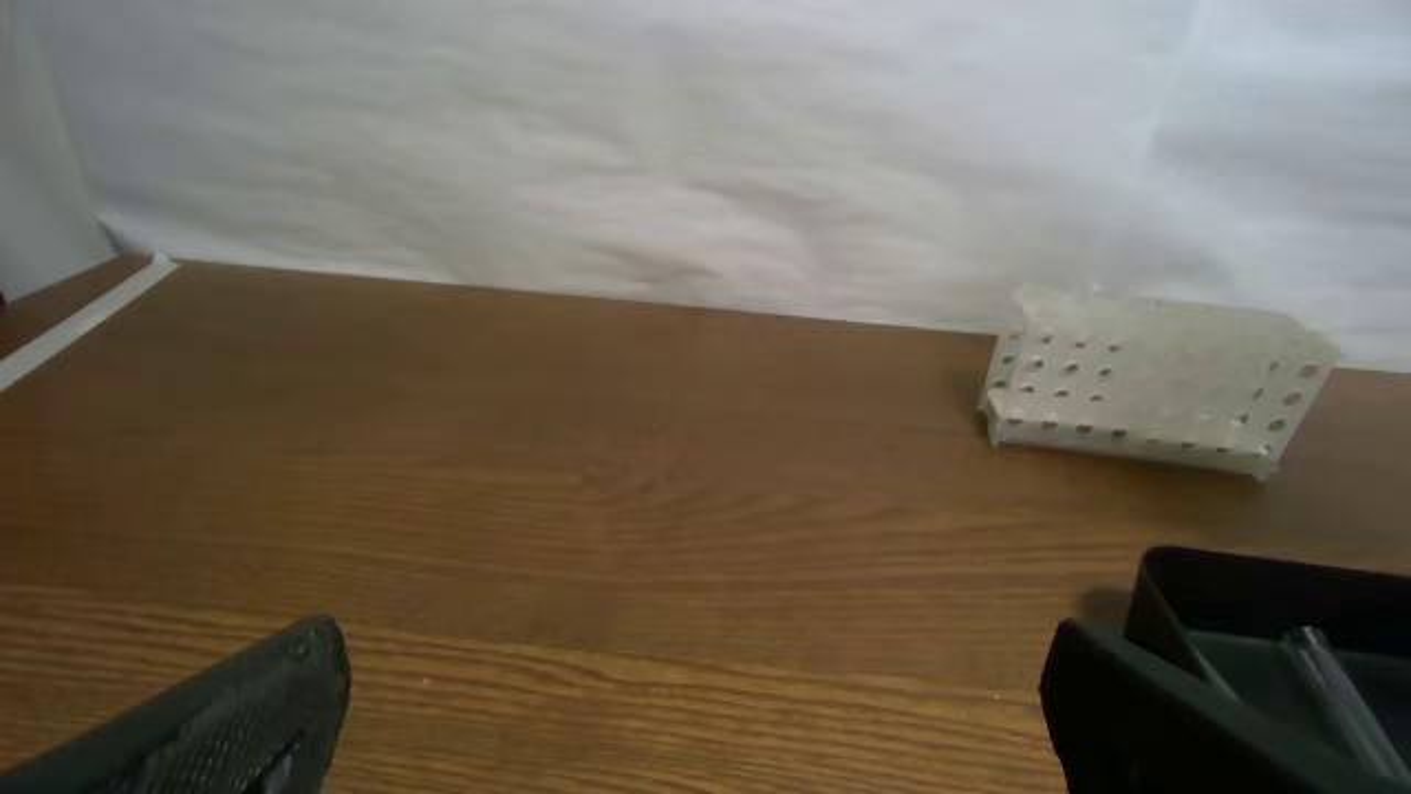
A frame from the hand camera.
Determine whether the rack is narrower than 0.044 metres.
no
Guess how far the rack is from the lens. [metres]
0.441 metres
